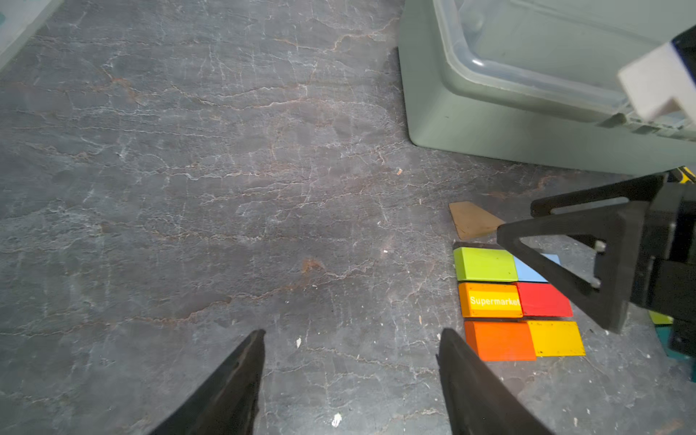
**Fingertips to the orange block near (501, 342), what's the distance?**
I estimate 19.5 centimetres.

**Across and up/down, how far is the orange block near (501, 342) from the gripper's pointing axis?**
You'd move 13.7 centimetres to the right and 11.1 centimetres down.

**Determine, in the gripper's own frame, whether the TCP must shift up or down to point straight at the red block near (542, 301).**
In gripper coordinates, the vertical direction toward the red block near (542, 301) is down.

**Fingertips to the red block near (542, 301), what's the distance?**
I estimate 24.6 centimetres.

